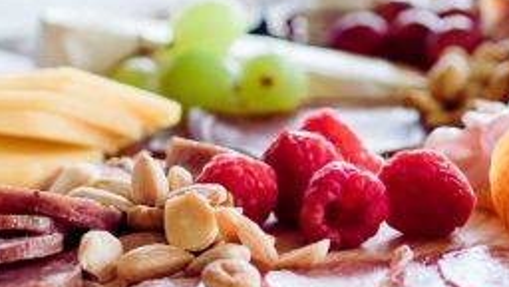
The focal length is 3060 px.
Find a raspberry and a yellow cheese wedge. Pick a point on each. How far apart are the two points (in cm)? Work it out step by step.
Raspberry: pixel (426, 194), depth ≈ 83.4 cm
Yellow cheese wedge: pixel (46, 128), depth ≈ 88.4 cm
Gap in the image plane ≈ 10.7 cm
Depth gap = 88.4 - 83.4 = 5.0 cm
Distance = √(gap in the image plane² + depth gap²) = √(10.7² + 5.0²) = 11.8 cm
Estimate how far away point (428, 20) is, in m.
1.043
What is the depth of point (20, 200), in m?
0.810
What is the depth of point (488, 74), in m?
0.975
